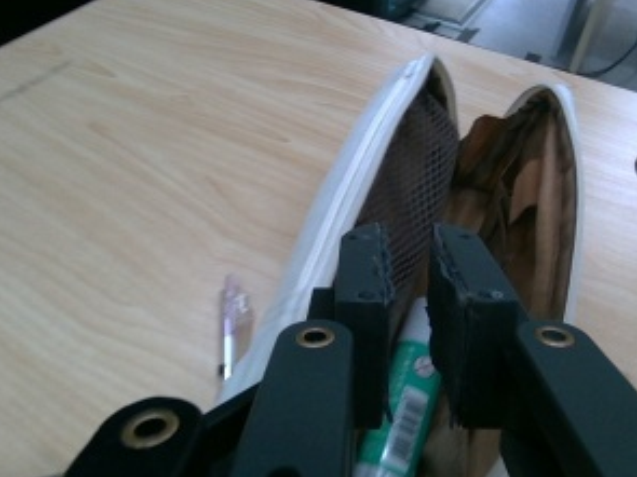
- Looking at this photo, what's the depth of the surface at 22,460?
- 22.3 cm
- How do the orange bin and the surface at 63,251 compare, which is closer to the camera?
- No orange bin visible
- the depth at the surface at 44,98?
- 39.7 cm
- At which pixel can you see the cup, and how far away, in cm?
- Not in this picture
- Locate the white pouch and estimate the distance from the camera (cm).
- 344,208, 14.9 cm
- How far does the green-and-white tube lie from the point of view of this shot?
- 19.1 cm
